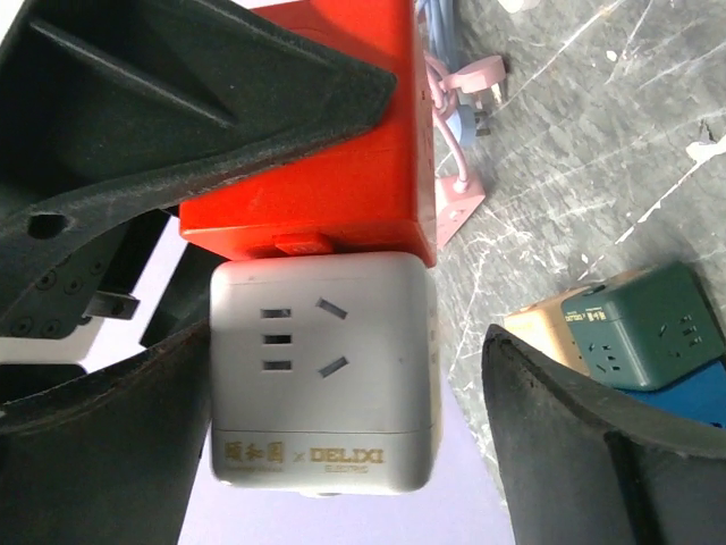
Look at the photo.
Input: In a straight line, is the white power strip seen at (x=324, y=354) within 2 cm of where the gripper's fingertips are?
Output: No
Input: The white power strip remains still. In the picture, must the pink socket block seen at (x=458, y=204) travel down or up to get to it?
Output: down
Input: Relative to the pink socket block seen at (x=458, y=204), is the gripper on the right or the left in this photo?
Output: left
